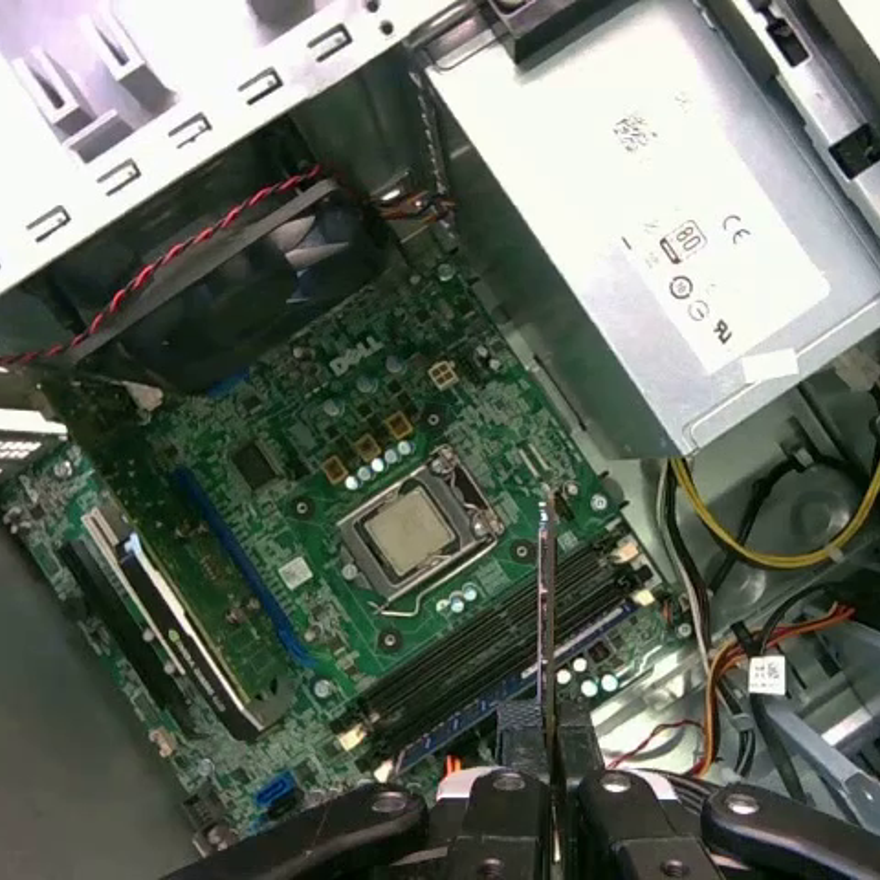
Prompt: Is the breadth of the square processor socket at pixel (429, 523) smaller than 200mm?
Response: yep

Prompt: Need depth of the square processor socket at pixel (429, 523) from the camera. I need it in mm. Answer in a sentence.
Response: Seen from the camera, the square processor socket at pixel (429, 523) lies at a depth of 338mm.

